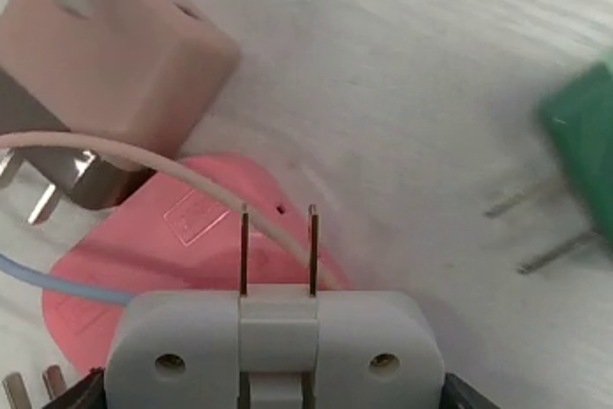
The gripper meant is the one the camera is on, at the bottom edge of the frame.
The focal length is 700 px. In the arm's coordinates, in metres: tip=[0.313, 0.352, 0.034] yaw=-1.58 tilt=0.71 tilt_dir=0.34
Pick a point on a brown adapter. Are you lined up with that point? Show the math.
Brown adapter: at (101, 67)
Spot straight below the gripper: (275, 390)
Offset right in the image ≈ -0.033 m
Offset up in the image ≈ 0.067 m
Image right, in the arm's axes = (cos(yaw), sin(yaw)) = (cos(-1.58), sin(-1.58)) = (-0.009, -1.000)
Image up, in the arm's axes = (-sin(yaw), cos(yaw)) = (1.000, -0.009)
Move = offset right · image right + offset up · image up = -0.033 · (-0.009, -1.000) + 0.067 · (1.000, -0.009) = (0.067, 0.032) m
Target = tip + move = (0.313, 0.352) + (0.067, 0.032) = (0.380, 0.384) m
Length of the move = √(0.067² + 0.032²) = 0.074 m
Lined up (within 0.02 m)? 0.074 ≥ 0.02, so no
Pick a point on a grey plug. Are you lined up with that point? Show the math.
Grey plug: at (268, 402)
Spot straight below the gripper: (275, 390)
Offset right in the image ≈ 0.005 m
Offset up in the image ≈ 0.004 m
Image right, in the arm's axes = (cos(yaw), sin(yaw)) = (cos(-1.58), sin(-1.58)) = (-0.009, -1.000)
Image up, in the arm's axes = (-sin(yaw), cos(yaw)) = (1.000, -0.009)
Move = offset right · image right + offset up · image up = 0.005 · (-0.009, -1.000) + 0.004 · (1.000, -0.009) = (0.004, -0.005) m
Target = tip + move = (0.313, 0.352) + (0.004, -0.005) = (0.317, 0.347) m
Length of the move = √(0.004² + (-0.005)²) = 0.006 m
Lined up (within 0.02 m)? 0.006 < 0.02, so yes
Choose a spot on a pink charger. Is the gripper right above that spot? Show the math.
Pink charger: at (145, 270)
Spot straight below the gripper: (275, 390)
Offset right in the image ≈ -0.032 m
Offset up in the image ≈ 0.024 m
Image right, in the arm's axes = (cos(yaw), sin(yaw)) = (cos(-1.58), sin(-1.58)) = (-0.009, -1.000)
Image up, in the arm's axes = (-sin(yaw), cos(yaw)) = (1.000, -0.009)
Move = offset right · image right + offset up · image up = -0.032 · (-0.009, -1.000) + 0.024 · (1.000, -0.009) = (0.024, 0.032) m
Target = tip + move = (0.313, 0.352) + (0.024, 0.032) = (0.337, 0.384) m
Length of the move = √(0.024² + 0.032²) = 0.040 m
Lined up (within 0.02 m)? 0.040 ≥ 0.02, so no
